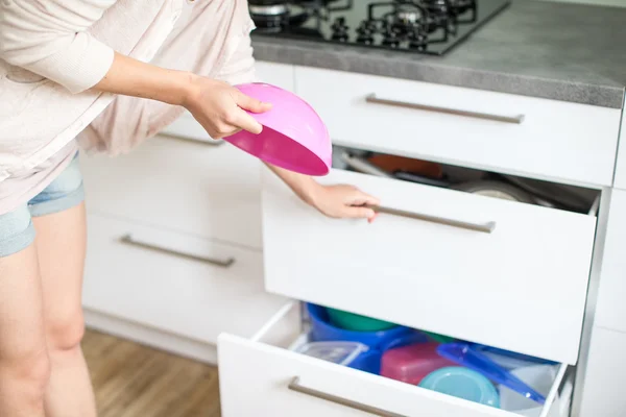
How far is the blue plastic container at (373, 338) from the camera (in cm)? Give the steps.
Endpoints: (306, 308), (426, 338)
Actual size ≈ 24.2 cm
Size in pixels = √((426 - 306)² + (338 - 308)²) = 124 px
Focal length ≈ 860 px
Distance = focal length · actual size / size in pixels = 860 · 24.2 / 124 = 167.8 cm
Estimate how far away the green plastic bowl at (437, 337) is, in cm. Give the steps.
Endpoints: (422, 331), (455, 340)
Actual size ≈ 6.5 cm
Size in pixels = √((455 - 422)² + (340 - 331)²) = 34 px
Distance = focal length · actual size / size in pixels = 860 · 6.5 / 34 = 164.4 cm
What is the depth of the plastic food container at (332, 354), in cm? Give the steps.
Endpoints: (296, 350), (367, 350)
Actual size ≈ 13.8 cm
Size in pixels = 367 - 296 = 71 px
Distance = focal length · actual size / size in pixels = 860 · 13.8 / 71 = 167.2 cm
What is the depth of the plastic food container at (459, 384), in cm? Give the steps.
Endpoints: (420, 381), (500, 403)
Actual size ≈ 14.5 cm
Size in pixels = √((500 - 420)² + (403 - 381)²) = 83 px
Distance = focal length · actual size / size in pixels = 860 · 14.5 / 83 = 150.2 cm
